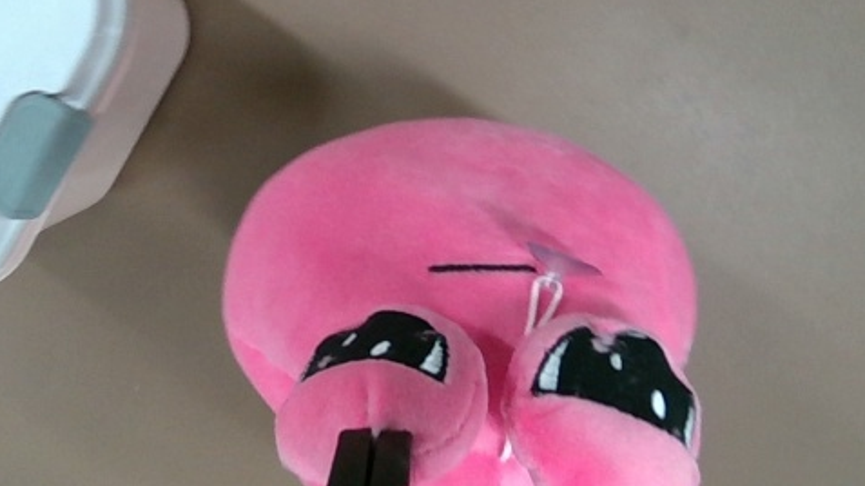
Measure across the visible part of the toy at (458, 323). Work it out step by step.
Real size ≈ 15.1 cm
Endpoints: (224, 315), (695, 333)
Size in the image = sqrt((695 - 224)^2 + (333 - 315)^2) = 471 px
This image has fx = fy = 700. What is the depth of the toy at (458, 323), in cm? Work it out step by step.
Distance from the camera = focal length * real size / size in the image = 700 * 15.1 / 471 = 22.4 cm
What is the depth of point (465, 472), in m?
0.181
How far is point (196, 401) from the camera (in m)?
0.558
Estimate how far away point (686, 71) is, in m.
0.463
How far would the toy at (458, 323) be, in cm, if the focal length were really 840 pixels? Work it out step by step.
Distance from the camera = focal length * real size / size in the image = 840 * 15.1 / 471 = 26.9 cm
